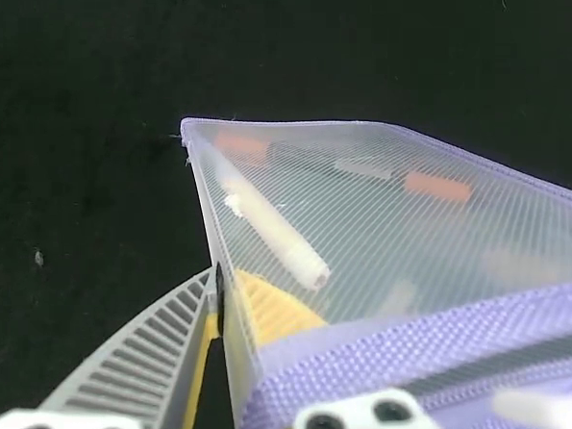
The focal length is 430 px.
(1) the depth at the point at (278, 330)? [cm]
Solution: 10.2 centimeters
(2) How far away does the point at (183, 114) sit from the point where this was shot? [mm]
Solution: 279 millimeters
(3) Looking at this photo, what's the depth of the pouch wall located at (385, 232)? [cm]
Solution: 23.3 centimeters
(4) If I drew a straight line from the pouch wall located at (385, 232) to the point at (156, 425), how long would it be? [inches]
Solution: 6.9 inches
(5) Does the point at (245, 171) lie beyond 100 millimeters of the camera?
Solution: Yes
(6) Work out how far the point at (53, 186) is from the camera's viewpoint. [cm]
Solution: 24.5 centimeters
